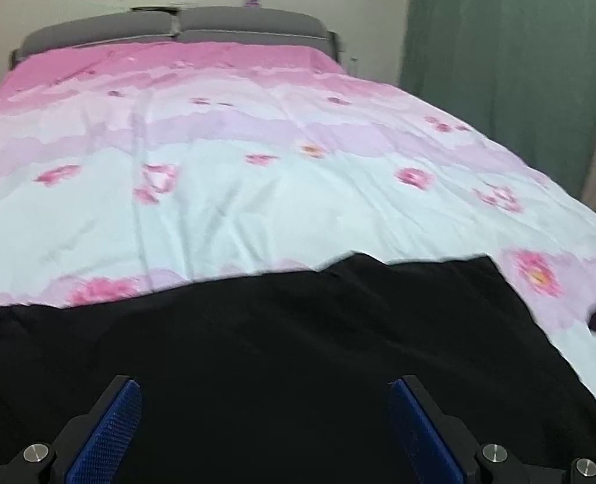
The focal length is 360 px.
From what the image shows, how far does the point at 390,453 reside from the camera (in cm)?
18.4

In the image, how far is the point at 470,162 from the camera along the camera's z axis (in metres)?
0.669

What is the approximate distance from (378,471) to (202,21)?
6.964ft

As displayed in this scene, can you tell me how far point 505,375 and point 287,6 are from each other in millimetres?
2370

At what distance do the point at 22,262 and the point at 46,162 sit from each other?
23.4 cm

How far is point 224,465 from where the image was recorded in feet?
0.535

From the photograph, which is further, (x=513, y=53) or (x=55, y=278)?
(x=513, y=53)

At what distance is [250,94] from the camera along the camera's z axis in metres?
0.804

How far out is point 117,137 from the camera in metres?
0.514

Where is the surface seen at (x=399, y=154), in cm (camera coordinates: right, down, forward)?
(17.9, -15.7, 60.8)

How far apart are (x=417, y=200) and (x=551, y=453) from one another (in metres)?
0.360

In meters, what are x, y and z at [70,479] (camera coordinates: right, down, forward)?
(-0.048, 0.050, 0.053)

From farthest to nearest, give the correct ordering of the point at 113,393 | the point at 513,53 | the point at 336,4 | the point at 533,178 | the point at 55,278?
1. the point at 336,4
2. the point at 513,53
3. the point at 533,178
4. the point at 55,278
5. the point at 113,393

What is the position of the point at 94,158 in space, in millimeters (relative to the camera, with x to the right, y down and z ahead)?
(-281, -126, 441)

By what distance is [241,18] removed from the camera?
5.782 ft

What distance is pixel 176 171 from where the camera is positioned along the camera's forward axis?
43.7 cm

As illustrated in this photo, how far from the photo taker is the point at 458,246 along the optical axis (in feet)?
1.323

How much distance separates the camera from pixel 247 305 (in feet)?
0.861

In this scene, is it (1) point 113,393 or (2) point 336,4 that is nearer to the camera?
(1) point 113,393

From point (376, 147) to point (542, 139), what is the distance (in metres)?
1.361

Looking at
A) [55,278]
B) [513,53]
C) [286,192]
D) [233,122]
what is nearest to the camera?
[55,278]

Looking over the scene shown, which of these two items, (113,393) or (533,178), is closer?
(113,393)

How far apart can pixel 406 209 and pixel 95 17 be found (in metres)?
2.031
